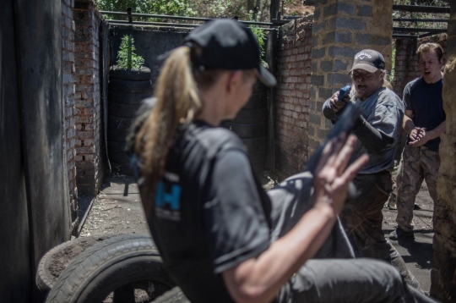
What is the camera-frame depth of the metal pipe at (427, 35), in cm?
809.4
